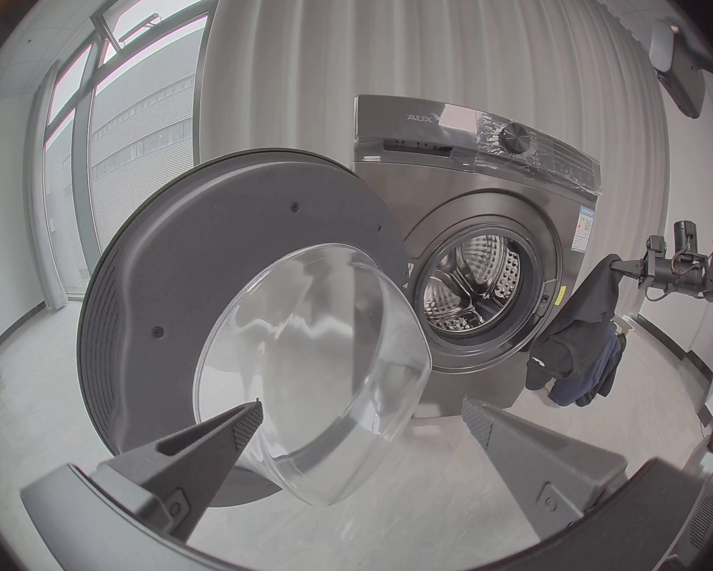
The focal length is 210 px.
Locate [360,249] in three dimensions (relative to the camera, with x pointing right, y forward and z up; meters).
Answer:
(0.005, 0.242, 0.041)

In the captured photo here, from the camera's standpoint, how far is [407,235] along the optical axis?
1.275 ft

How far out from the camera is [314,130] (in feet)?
2.36

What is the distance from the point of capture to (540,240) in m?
0.38

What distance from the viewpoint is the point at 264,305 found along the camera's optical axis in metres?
0.16

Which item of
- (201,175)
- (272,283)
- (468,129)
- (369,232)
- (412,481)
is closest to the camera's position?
(201,175)

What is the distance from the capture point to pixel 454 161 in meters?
0.32

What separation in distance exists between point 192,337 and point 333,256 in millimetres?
143

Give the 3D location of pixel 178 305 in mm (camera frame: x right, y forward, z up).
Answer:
(-109, 107, -11)

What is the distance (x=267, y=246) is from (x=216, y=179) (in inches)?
2.30

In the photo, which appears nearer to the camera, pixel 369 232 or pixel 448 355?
pixel 369 232

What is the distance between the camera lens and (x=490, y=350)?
1.627 feet

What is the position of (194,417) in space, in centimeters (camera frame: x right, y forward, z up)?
(-12.7, 12.4, -10.1)

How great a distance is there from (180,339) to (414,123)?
0.41 m

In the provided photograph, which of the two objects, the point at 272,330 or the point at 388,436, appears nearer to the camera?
the point at 272,330

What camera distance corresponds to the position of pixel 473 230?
0.38 m

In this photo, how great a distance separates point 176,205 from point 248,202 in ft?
0.15

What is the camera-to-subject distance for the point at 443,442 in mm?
537

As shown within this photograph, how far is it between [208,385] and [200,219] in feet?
0.40

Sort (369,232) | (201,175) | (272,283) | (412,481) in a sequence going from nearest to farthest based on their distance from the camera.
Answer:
(201,175) < (272,283) < (369,232) < (412,481)

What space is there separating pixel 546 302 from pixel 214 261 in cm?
66.1

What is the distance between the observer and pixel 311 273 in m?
0.20

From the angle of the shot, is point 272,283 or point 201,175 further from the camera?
point 272,283
